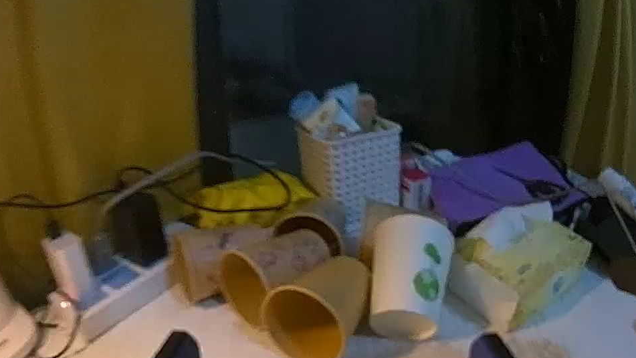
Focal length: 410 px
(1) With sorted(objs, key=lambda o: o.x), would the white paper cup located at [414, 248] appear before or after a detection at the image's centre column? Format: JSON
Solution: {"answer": "after"}
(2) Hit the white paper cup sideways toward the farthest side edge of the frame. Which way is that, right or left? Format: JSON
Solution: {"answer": "left"}
